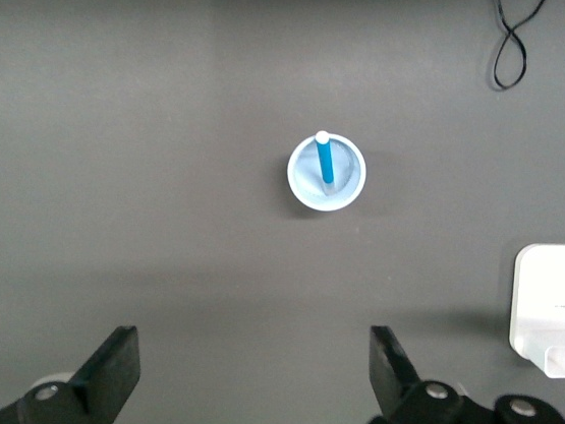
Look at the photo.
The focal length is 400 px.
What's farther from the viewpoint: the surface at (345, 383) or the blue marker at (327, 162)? the surface at (345, 383)
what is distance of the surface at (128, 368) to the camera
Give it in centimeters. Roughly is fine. 14 cm
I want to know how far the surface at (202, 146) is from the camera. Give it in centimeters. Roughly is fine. 56 cm
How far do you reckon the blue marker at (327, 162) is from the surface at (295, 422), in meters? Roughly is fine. 0.42 m
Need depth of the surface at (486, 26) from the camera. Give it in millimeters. 518 mm
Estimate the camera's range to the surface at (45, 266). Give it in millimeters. 593 mm
